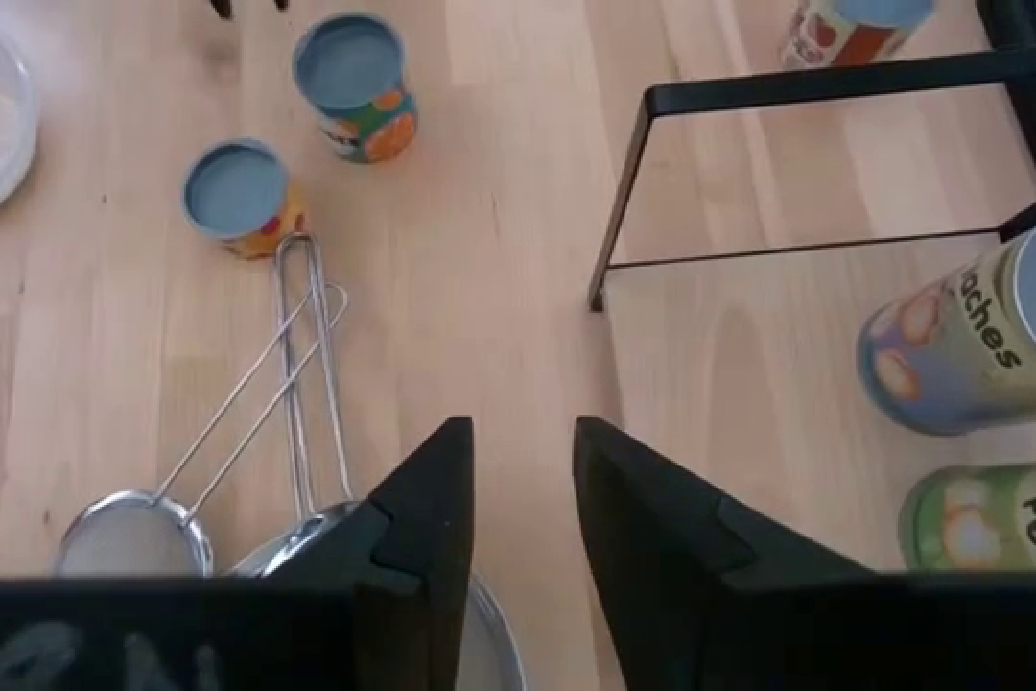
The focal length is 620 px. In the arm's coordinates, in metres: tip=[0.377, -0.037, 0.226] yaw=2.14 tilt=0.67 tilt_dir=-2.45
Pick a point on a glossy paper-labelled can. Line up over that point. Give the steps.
Glossy paper-labelled can: at (350, 50)
Where the gripper would land: (539, 510)
Gap right in the image ≈ -0.100 m
Gap up in the image ≈ 0.252 m
Image right, in the arm's axes = (cos(yaw), sin(yaw)) = (cos(2.14), sin(2.14)) = (-0.539, 0.842)
Image up, in the arm's axes = (-sin(yaw), cos(yaw)) = (-0.842, -0.539)
Move = gap right * image right + gap up * image up = -0.100 * (-0.539, 0.842) + 0.252 * (-0.842, -0.539) = (-0.158, -0.220) m
Goal = tip + move = (0.377, -0.037) + (-0.158, -0.220) = (0.219, -0.257) m
Length of the move = sqrt((-0.158)^2 + (-0.220)^2) = 0.271 m
Already lined up (within 0.02 m)? 0.271 >= 0.02, so no
